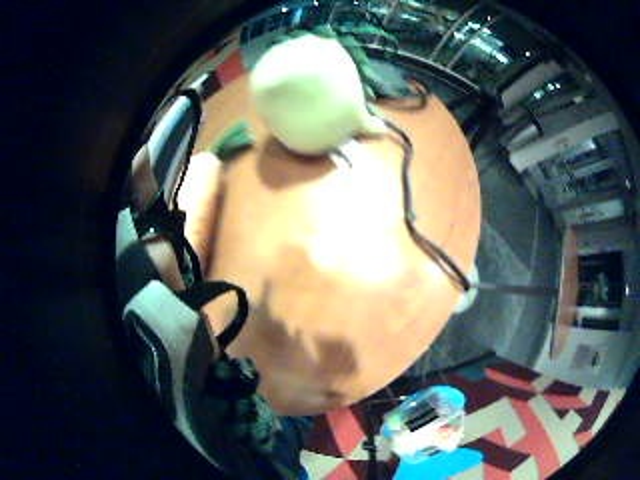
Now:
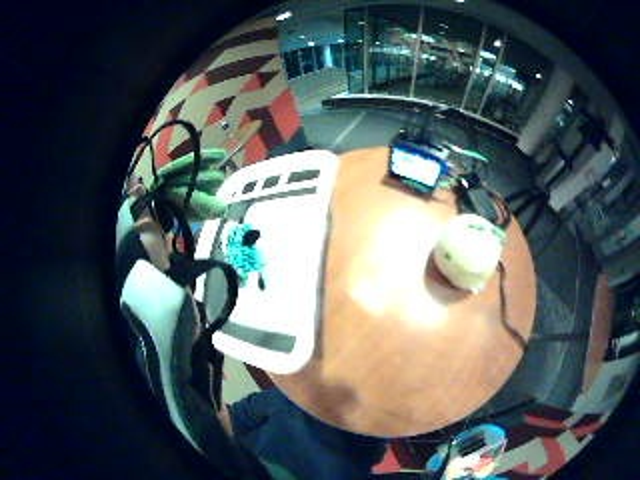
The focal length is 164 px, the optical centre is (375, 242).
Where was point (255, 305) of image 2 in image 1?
out of view
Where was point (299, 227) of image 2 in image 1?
out of view
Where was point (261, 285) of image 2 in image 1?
out of view
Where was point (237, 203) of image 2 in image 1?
out of view
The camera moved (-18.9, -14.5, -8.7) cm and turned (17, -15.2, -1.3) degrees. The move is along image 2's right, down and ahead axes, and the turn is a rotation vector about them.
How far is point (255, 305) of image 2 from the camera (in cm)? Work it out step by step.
Match in image 1: out of view, so can't triangulate
Depth ≈ 25.2 cm
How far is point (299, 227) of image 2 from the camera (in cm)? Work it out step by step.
Match in image 1: out of view, so can't triangulate
Depth ≈ 32.5 cm
